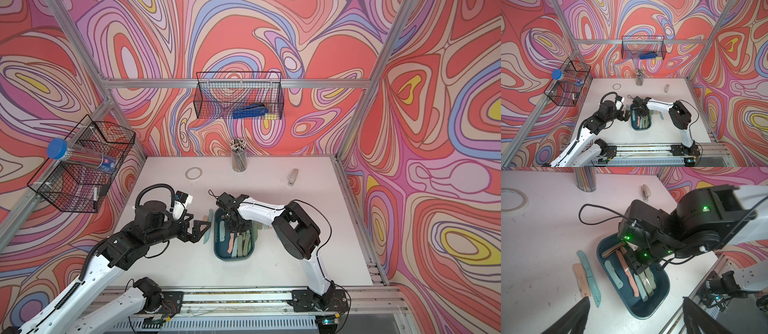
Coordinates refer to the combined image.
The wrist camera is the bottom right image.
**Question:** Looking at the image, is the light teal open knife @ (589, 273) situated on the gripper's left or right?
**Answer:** Pretty sure it's left.

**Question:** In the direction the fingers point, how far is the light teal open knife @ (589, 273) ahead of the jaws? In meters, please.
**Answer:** Approximately 0.154 m.

